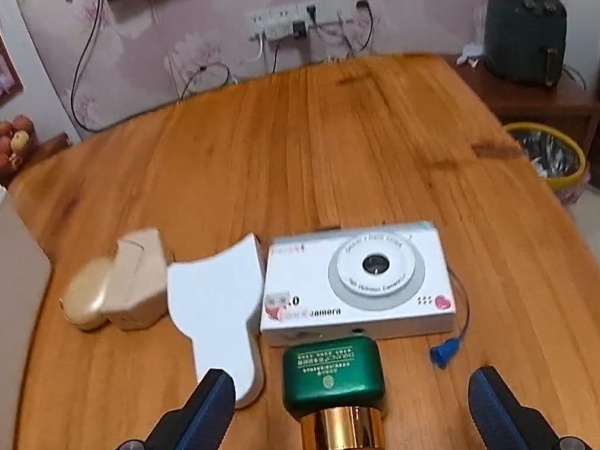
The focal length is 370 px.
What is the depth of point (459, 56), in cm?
106.5
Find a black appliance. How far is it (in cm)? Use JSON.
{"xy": [524, 41], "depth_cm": 80.7}
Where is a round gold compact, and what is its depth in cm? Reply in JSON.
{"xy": [81, 301], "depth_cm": 19.2}
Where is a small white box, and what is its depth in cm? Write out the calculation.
Position in the image: (375, 282)
Endpoints: (264, 292), (448, 275)
Span in the image = sqrt((448 - 264)**2 + (292 - 275)**2) = 185 px
Actual span ~ 8.9 cm
Depth = focal length * actual span / span in the image = 370 * 8.9 / 185 = 17.8 cm
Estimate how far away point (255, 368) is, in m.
0.157
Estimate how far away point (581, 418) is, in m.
0.140
